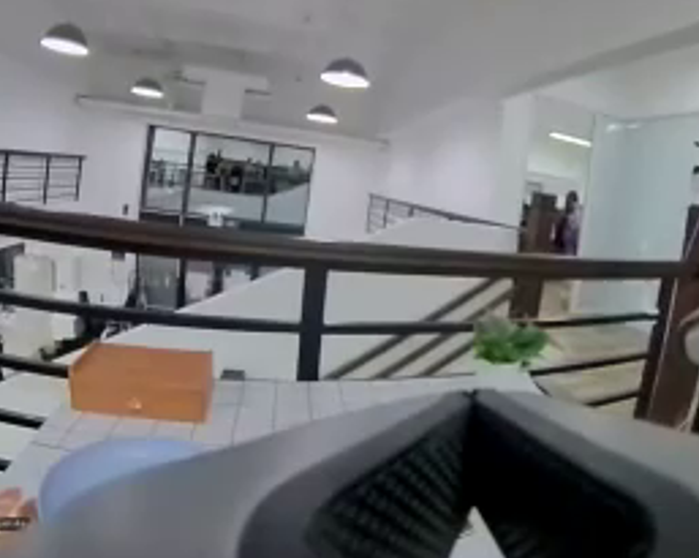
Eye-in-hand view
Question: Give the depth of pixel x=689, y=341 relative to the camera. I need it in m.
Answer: ~0.185 m

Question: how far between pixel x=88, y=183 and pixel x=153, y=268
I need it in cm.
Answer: ~192.2 cm

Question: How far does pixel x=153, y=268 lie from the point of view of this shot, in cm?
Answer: ~778.0 cm

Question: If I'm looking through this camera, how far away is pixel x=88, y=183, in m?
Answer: ~6.590 m

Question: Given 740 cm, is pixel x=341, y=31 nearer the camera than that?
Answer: Yes

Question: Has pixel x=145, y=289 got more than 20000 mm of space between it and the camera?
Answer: No

